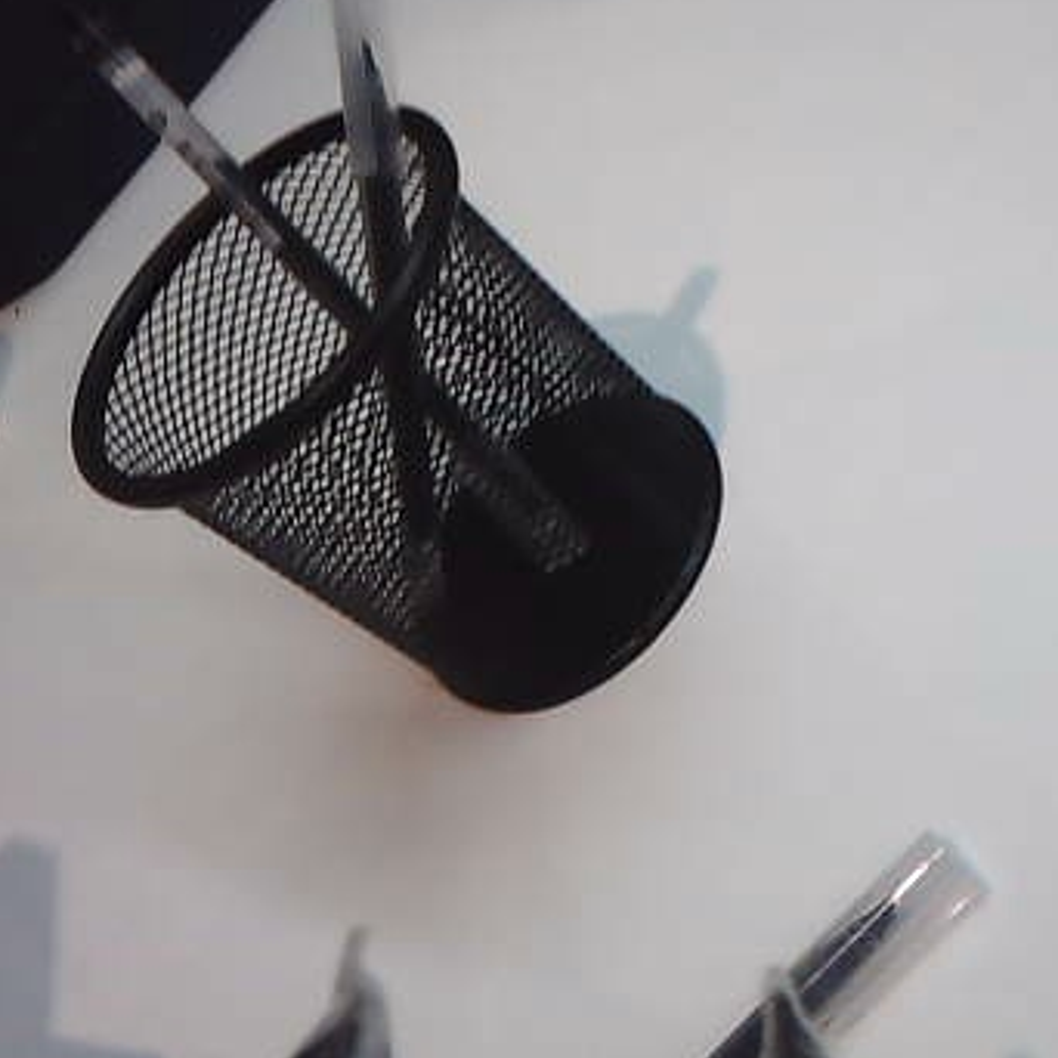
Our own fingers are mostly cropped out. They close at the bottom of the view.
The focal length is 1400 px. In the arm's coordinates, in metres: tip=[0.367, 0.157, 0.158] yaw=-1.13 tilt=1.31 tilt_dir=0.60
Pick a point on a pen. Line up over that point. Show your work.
Pen: pixel (842, 982)
Where the gripper would land: below the picture
Error right in the picture ≈ -0.040 m
Error up in the picture ≈ 0.053 m
Picture right, in the arm's axes = (cos(yaw), sin(yaw)) = (cos(-1.13), sin(-1.13)) = (0.427, -0.904)
Picture up, in the arm's axes = (-sin(yaw), cos(yaw)) = (0.904, 0.427)
Move = error right * picture right + error up * picture up = -0.040 * (0.427, -0.904) + 0.053 * (0.904, 0.427) = (0.031, 0.059) m
Goal = tip + move = (0.367, 0.157) + (0.031, 0.059) = (0.398, 0.216) m
Length of the move = sqrt(0.031^2 + 0.059^2) = 0.067 m
Lined up before the move (within 0.02 m)? 0.067 >= 0.02, so no
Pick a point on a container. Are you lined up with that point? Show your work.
Container: pixel (388, 428)
Where the gripper would land: below the picture
Error right in the picture ≈ -0.082 m
Error up in the picture ≈ 0.128 m
Picture right, in the arm's axes = (cos(yaw), sin(yaw)) = (cos(-1.13), sin(-1.13)) = (0.427, -0.904)
Picture up, in the arm's axes = (-sin(yaw), cos(yaw)) = (0.904, 0.427)
Move = error right * picture right + error up * picture up = -0.082 * (0.427, -0.904) + 0.128 * (0.904, 0.427) = (0.081, 0.129) m
Goal = tip + move = (0.367, 0.157) + (0.081, 0.129) = (0.448, 0.286) m
Length of the move = sqrt(0.081^2 + 0.129^2) = 0.152 m
Lined up (within 0.02 m)? 0.152 >= 0.02, so no
